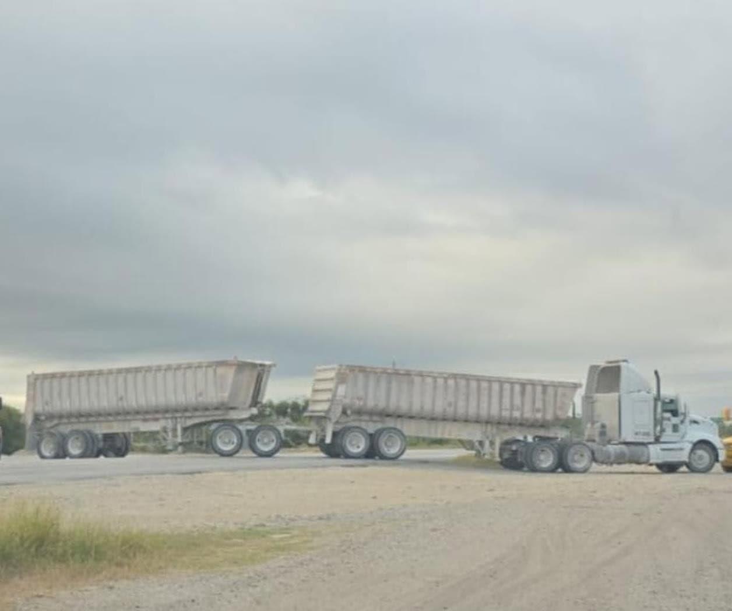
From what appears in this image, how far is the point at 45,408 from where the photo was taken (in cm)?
4497

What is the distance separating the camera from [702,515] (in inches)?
800

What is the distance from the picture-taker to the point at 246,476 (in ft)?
102

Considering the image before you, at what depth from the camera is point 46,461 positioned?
135 ft

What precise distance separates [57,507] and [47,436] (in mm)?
27789

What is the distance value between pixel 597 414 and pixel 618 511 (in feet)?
58.0

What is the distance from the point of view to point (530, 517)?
64.7 feet

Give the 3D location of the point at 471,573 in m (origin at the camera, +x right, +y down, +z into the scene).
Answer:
(1.12, 2.84, 13.07)

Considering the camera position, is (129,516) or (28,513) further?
(129,516)

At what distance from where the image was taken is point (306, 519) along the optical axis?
20.0 m

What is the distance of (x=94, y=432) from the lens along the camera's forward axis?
44375 mm

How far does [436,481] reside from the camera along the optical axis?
102ft

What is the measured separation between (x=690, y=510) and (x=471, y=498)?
16.6 ft

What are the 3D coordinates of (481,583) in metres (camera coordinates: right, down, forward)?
(1.15, 2.79, 12.36)

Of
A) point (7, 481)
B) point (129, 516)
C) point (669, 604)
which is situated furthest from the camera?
point (7, 481)

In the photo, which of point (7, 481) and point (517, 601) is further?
point (7, 481)

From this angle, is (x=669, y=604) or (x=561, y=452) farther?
(x=561, y=452)

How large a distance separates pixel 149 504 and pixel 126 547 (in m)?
8.09

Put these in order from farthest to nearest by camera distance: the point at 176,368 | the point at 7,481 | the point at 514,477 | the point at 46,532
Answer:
the point at 176,368 → the point at 514,477 → the point at 7,481 → the point at 46,532

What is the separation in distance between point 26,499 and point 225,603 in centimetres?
1015

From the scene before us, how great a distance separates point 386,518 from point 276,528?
86.7 inches

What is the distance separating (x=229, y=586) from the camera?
12336 mm

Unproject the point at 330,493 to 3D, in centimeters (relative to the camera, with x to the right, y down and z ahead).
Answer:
(-77, 401, 2633)
